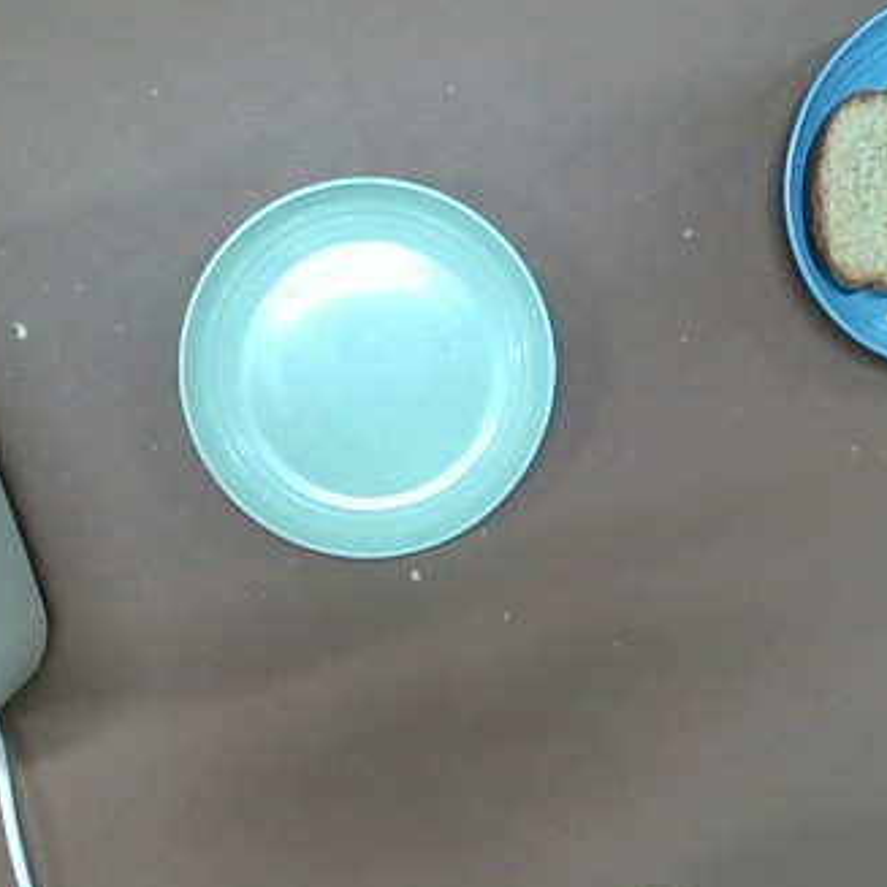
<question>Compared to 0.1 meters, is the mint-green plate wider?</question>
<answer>Yep</answer>
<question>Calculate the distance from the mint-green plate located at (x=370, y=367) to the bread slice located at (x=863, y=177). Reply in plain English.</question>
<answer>The distance from the mint-green plate located at (x=370, y=367) to the bread slice located at (x=863, y=177) is 0.279 meters.</answer>
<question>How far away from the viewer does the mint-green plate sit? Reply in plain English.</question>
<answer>The photo places the mint-green plate at a depth of 0.572 meters.</answer>
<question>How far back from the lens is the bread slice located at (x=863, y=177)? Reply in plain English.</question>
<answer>The estimated depth of the bread slice located at (x=863, y=177) from the camera is 0.550 meters.</answer>
